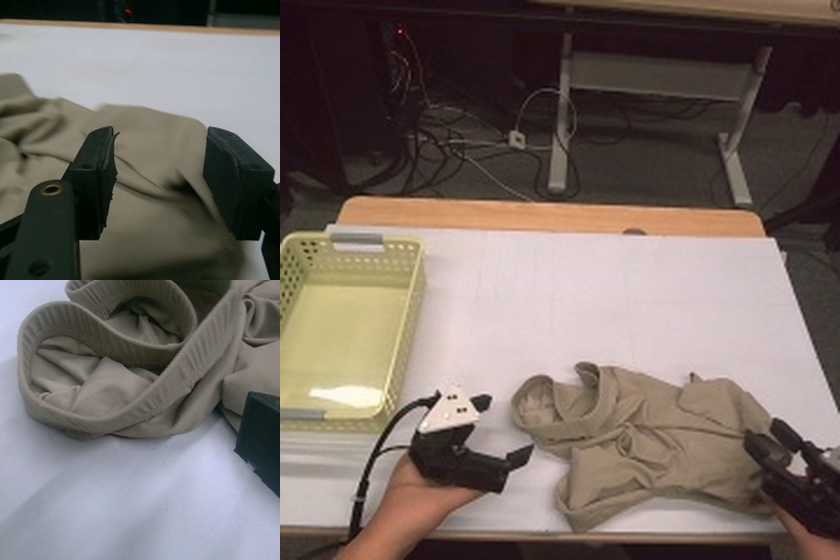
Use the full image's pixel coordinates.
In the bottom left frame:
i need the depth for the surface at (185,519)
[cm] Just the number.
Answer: 13
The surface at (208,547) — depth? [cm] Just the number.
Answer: 12
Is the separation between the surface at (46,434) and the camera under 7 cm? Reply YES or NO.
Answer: NO.
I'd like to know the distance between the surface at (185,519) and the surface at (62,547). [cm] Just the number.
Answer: 6
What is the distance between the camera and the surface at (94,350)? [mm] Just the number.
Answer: 164
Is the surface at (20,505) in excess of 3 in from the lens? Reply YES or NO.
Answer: YES.
